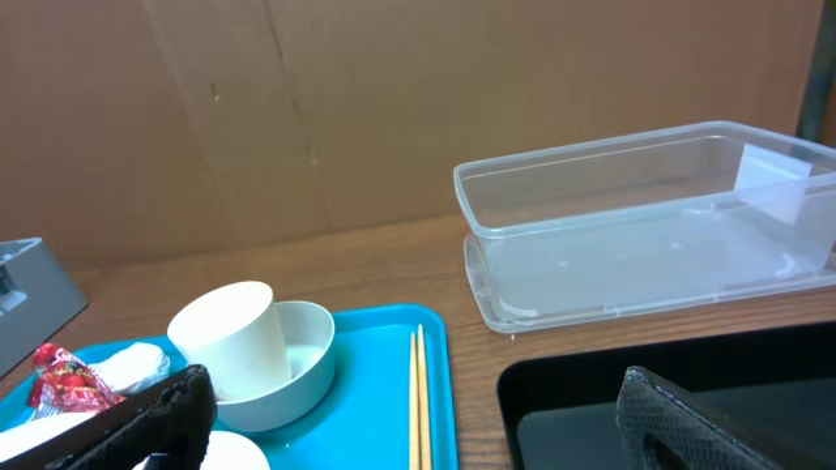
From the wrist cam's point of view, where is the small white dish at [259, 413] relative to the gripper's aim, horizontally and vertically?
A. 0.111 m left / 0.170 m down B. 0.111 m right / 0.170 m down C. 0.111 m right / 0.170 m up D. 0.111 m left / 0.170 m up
A. 0.111 m left / 0.170 m down
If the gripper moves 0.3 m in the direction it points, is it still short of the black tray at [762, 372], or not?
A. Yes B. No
B. No
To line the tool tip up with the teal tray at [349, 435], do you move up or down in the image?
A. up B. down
B. down
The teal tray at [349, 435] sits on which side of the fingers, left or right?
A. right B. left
B. left
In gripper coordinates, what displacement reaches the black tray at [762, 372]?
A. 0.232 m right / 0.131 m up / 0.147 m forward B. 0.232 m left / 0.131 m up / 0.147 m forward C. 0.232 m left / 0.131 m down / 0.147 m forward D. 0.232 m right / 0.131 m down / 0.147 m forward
D. 0.232 m right / 0.131 m down / 0.147 m forward
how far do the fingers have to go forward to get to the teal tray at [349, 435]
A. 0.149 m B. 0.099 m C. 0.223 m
A. 0.149 m
